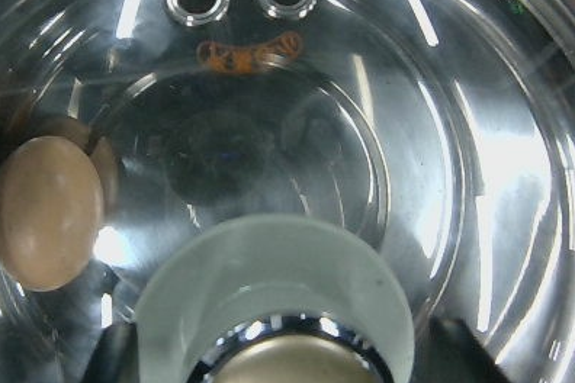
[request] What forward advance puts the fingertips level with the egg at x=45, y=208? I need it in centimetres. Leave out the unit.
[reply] 9.2
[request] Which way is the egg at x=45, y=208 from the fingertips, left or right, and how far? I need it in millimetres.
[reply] left by 82
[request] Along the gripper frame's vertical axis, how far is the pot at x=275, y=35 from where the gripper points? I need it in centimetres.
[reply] up by 7.7
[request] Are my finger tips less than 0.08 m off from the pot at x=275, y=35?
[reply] No.
